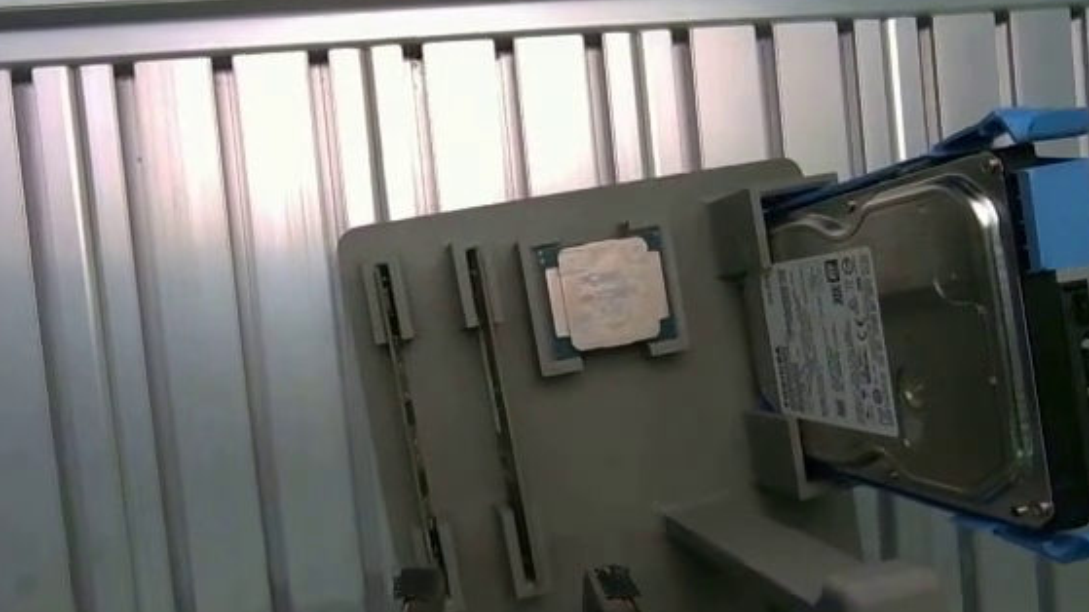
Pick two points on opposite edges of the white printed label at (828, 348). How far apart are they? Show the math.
Actual size ≈ 6.1 cm
Endpoints: (814, 258), (840, 426)
Apparent size = √((840 - 814)² + (426 - 258)²) = 170 px
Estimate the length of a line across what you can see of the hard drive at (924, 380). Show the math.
Actual size ≈ 9.9 cm
Endpoints: (896, 179), (942, 503)
Apparent size = √((942 - 896)² + (503 - 179)²) = 327 px
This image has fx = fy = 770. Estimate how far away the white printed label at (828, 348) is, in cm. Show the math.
Depth = focal length × actual size / apparent size = 770 × 6.1 / 170 = 27.6 cm
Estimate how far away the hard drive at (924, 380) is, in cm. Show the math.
Depth = focal length × actual size / apparent size = 770 × 9.9 / 327 = 23.3 cm
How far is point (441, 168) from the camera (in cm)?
33.0
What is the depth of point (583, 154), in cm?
33.7
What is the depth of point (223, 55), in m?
0.321
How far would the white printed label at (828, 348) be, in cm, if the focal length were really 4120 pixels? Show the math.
Depth = focal length × actual size / apparent size = 4120 × 6.1 / 170 = 147.8 cm
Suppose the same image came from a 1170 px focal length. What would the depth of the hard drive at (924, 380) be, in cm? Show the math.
Depth = focal length × actual size / apparent size = 1170 × 9.9 / 327 = 35.4 cm
